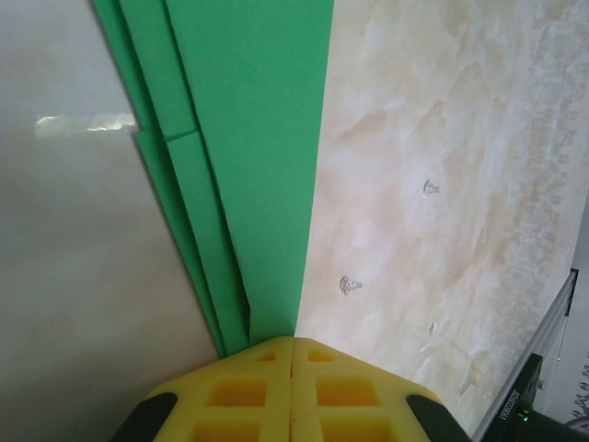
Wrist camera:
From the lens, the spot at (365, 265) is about 5 inches away.
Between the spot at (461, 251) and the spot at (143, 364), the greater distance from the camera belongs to the spot at (461, 251).
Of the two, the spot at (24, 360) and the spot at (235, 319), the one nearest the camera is the spot at (24, 360).
